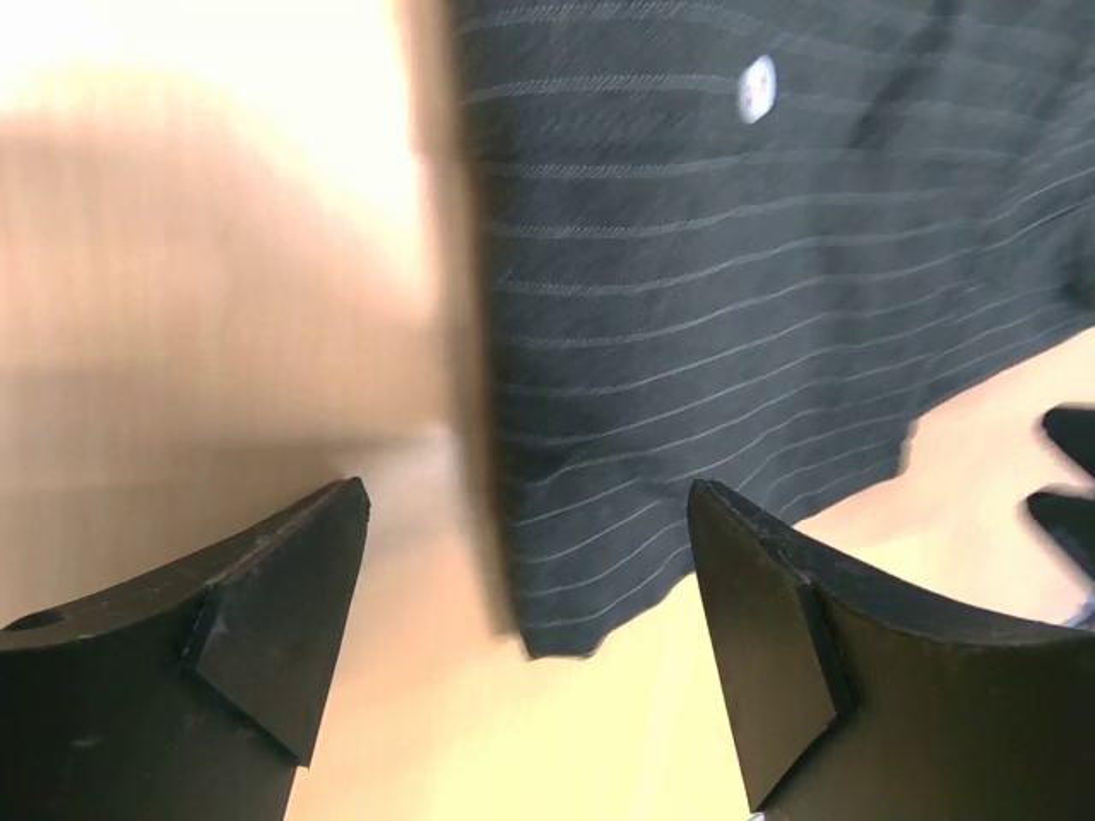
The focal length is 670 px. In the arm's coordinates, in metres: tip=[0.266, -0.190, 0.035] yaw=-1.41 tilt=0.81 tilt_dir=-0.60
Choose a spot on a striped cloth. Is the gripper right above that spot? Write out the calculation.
Striped cloth: pixel (736, 303)
Where the gripper would land: (479, 463)
Error right in the image ≈ 0.070 m
Error up in the image ≈ 0.034 m
Image right, in the arm's axes = (cos(yaw), sin(yaw)) = (cos(-1.41), sin(-1.41)) = (0.160, -0.987)
Image up, in the arm's axes = (-sin(yaw), cos(yaw)) = (0.987, 0.160)
Move = error right * image right + error up * image up = 0.070 * (0.160, -0.987) + 0.034 * (0.987, 0.160) = (0.045, -0.064) m
Goal = tip + move = (0.266, -0.190) + (0.045, -0.064) = (0.311, -0.254) m
Distance to move = sqrt(0.045^2 + (-0.064)^2) = 0.078 m
Lined up (within 0.02 m)? 0.078 >= 0.02, so no
